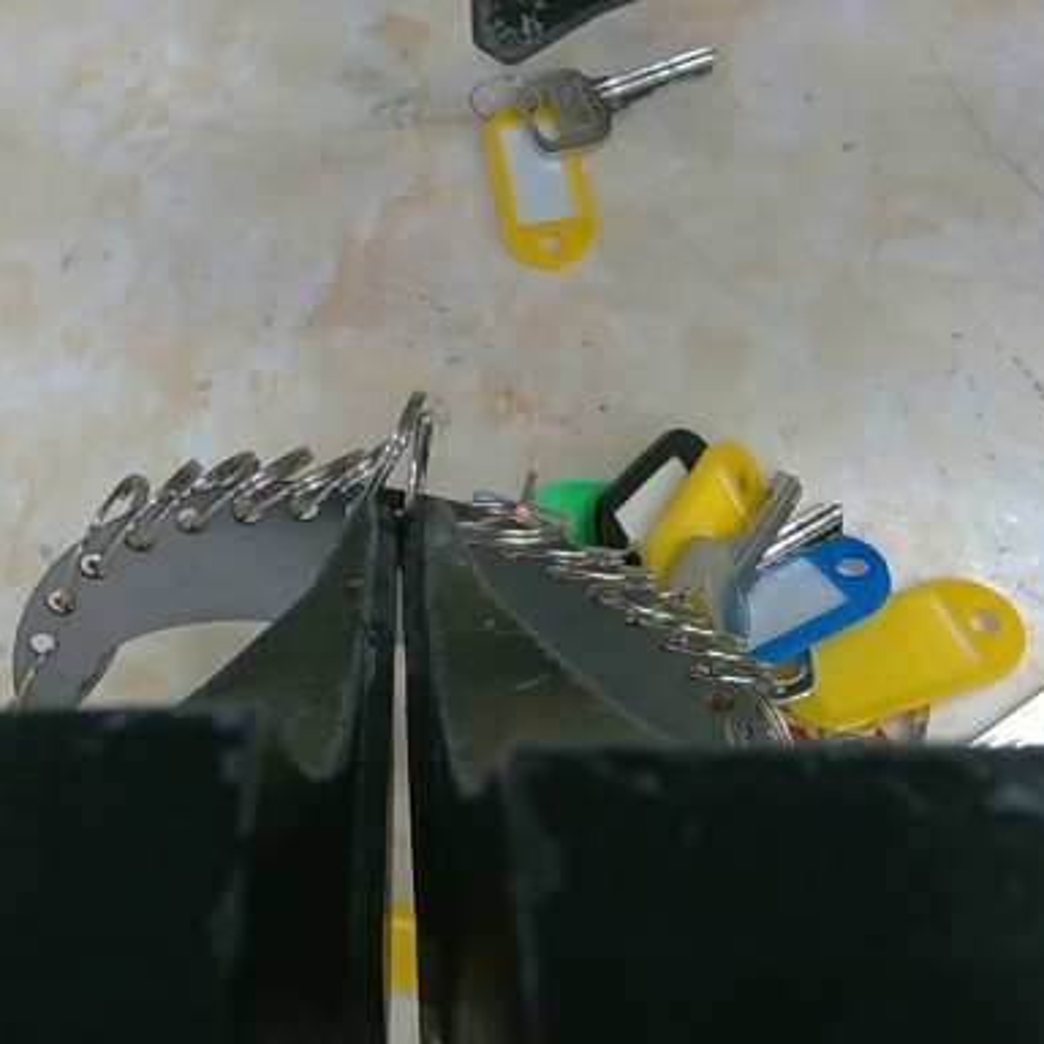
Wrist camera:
If the yellow tag located at (944, 637) were nudged slightly to the left from the camera's view, would the yellow tag located at (944, 637) and the yellow-tagged key located at (721, 498) end up further apart or closer together?
=> Closer together
Reading the image from its left edge, does the yellow-tagged key located at (721, 498) come later than the yellow tag located at (944, 637)?
=> No
